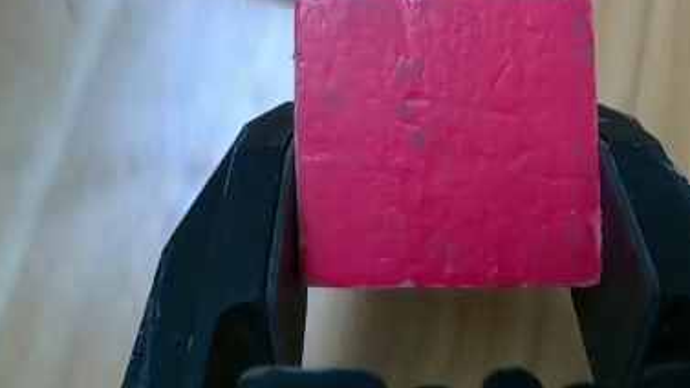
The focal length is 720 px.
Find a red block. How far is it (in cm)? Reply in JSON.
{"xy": [447, 138], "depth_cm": 9.9}
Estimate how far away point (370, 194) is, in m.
0.099
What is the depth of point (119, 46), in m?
0.181
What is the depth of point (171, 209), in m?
0.168
